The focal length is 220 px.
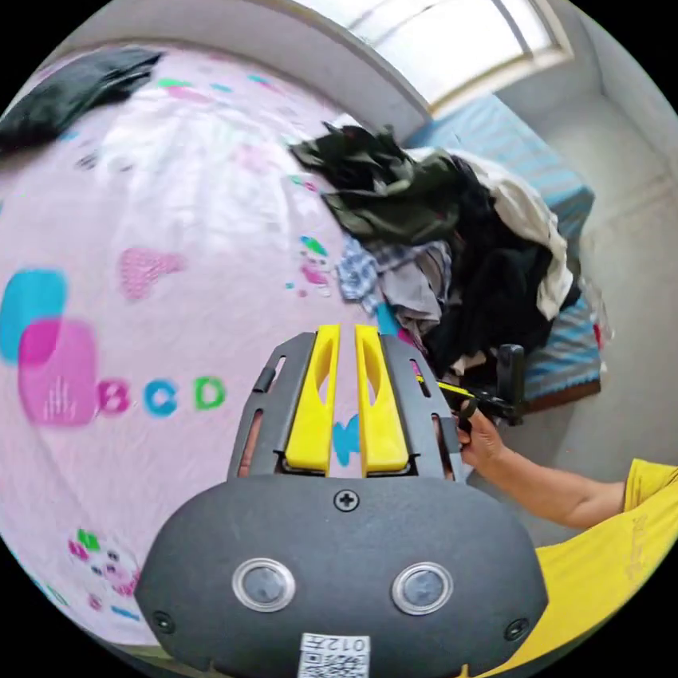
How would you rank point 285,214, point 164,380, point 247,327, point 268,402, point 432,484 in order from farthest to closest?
point 285,214 → point 247,327 → point 164,380 → point 268,402 → point 432,484

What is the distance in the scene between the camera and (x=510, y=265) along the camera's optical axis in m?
0.410

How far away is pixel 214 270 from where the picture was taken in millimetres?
240

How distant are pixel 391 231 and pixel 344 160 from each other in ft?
0.846

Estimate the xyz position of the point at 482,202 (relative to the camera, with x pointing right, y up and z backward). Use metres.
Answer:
(0.344, 0.325, -0.410)

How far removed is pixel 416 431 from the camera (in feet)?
0.228

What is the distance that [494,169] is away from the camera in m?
0.444

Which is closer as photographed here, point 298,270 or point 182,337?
point 182,337

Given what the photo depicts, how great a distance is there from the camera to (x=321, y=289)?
13.67 inches

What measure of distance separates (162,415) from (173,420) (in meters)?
0.012

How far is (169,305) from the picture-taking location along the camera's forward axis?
7.66 inches

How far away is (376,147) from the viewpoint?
46.8cm

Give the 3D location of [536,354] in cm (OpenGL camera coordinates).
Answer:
(90.4, -8.0, -78.8)

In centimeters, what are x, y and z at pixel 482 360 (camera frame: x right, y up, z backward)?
(41.5, -6.4, -57.2)

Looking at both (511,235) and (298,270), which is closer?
(298,270)

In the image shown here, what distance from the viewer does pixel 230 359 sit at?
224 millimetres

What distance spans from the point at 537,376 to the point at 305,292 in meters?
1.126

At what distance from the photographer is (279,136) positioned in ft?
1.420

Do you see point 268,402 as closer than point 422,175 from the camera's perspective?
Yes

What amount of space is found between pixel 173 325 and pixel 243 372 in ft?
0.294

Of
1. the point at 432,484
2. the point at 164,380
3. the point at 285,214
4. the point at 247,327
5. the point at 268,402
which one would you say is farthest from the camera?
the point at 285,214

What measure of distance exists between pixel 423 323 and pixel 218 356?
405 mm

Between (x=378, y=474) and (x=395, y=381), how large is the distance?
3.7 centimetres
